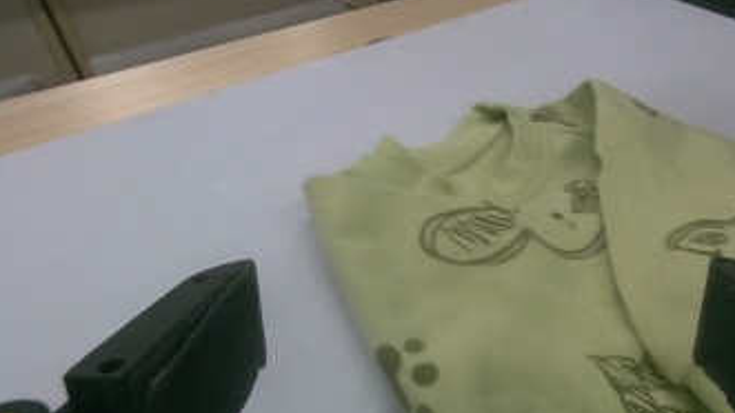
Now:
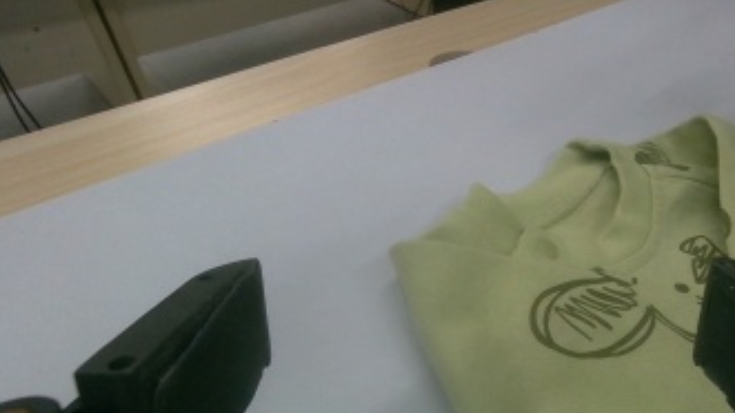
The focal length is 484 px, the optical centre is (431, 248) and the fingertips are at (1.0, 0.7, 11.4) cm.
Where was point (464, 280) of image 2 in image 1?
[365, 207]
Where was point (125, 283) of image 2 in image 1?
[55, 221]
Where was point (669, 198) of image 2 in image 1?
[557, 149]
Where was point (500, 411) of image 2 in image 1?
[386, 302]
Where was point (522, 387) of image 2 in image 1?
[407, 285]
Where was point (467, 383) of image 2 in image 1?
[360, 282]
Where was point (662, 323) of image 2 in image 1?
[535, 240]
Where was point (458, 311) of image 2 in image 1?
[357, 230]
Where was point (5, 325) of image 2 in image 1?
out of view
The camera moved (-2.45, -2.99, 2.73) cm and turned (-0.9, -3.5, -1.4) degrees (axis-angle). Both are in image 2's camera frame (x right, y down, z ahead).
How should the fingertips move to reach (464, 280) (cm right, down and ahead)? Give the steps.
In image 1: (365, 207)
Lens distortion: small
With the camera's turn undone = (365, 207) rotated by (0.9, 3.5, 1.4) degrees = (396, 198)
Parallax in y = 198 - 280 = -82 px
Pixels from centre = 198 - 248 = -50 px
Depth = (focal length × move down - pixels from centre × move ahead) / parallax = (484 × (-2.99) - (-50) × 2.73) / (-82) = (-1447.16 - (-136.5)) / (-82) = -1310.66 / (-82) = 16.0 cm
Right of the camera = (x - centre x) × depth / focal length = (464 - 431) × 16.0 / 484 = 1.1 cm
Down from the camera = (y - centre y) × depth / focal length = (280 - 248) × 16.0 / 484 = 1.1 cm
From the fingertips = (right, down, depth) - fingertips = (1.1, 1.1, 16.0) - (1.0, 0.7, 11.4) = (0.1, 0.4, 4.6) cm
Is that point where the fingertips would close? no
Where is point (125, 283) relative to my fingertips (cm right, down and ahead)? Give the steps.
In image 1: (55, 221)
Lens distortion: small
With the camera's turn undone = (55, 221) rotated by (0.9, 3.5, 1.4) degrees = (101, 206)
Parallax in y = 206 - 283 = -77 px
Pixels from centre = 206 - 248 = -42 px
Depth = (focal length × move down - pixels from centre × move ahead) / parallax = (484 × (-2.99) - (-42) × 2.73) / (-77) = (-1447.16 - (-114.66)) / (-77) = -1332.5 / (-77) = 17.3 cm
Right of the camera = (x - centre x) × depth / focal length = (125 - 431) × 17.3 / 484 = -10.9 cm
Down from the camera = (y - centre y) × depth / focal length = (283 - 248) × 17.3 / 484 = 1.3 cm
From the fingertips = (right, down, depth) - fingertips = (-10.9, 1.3, 17.3) - (1.0, 0.7, 11.4) = (-11.9, 0.6, 5.9) cm
Is that point where the fingertips would close? no
